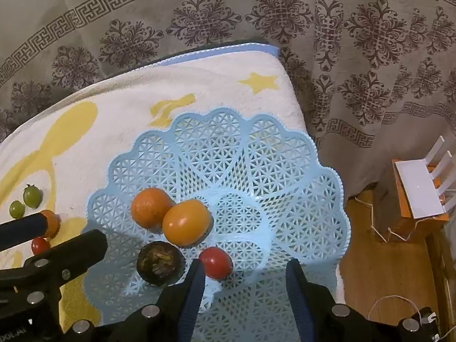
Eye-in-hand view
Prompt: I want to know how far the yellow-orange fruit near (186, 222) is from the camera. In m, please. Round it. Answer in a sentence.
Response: The depth of the yellow-orange fruit near (186, 222) is 0.19 m.

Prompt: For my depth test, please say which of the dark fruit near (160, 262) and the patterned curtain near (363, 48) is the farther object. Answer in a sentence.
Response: Depth comparison of the dark fruit near (160, 262) and the patterned curtain near (363, 48): the farther is the patterned curtain.

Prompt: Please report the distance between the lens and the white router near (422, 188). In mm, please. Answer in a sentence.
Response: The distance from the camera to the white router near (422, 188) is 663 mm.

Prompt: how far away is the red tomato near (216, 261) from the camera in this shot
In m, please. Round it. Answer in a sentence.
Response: From where the picture was taken, the red tomato near (216, 261) is about 0.18 m away.

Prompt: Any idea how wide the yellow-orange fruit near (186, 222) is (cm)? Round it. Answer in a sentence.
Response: The yellow-orange fruit near (186, 222) is approximately 4 cm in width.

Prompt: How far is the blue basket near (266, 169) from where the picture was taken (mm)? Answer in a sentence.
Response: From the viewpoint of this photo, the blue basket near (266, 169) is 219 mm away.

